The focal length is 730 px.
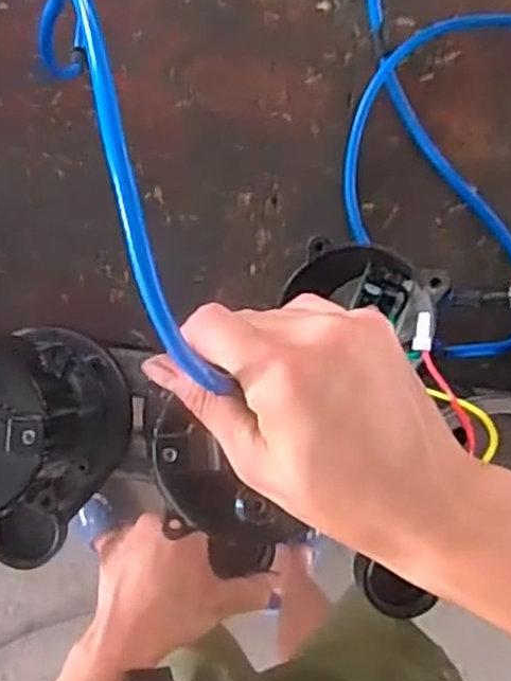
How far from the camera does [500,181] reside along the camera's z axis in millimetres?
579

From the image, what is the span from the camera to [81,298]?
1.803 ft

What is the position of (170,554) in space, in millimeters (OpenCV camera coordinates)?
(-59, 142, 478)

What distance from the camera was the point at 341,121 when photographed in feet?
1.86

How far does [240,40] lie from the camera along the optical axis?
568 millimetres

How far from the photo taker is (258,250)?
0.56 m

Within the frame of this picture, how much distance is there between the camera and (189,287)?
560 mm

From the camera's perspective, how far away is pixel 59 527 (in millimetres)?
508

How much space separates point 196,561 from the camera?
1.609ft

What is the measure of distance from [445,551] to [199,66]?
1.381 feet

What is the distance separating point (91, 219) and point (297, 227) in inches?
6.14

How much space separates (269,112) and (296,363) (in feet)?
1.15

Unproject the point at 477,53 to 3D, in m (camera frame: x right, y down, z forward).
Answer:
(0.158, -0.210, 0.581)

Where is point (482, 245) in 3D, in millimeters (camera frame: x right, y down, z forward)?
(162, -69, 577)

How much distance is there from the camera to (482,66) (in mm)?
581
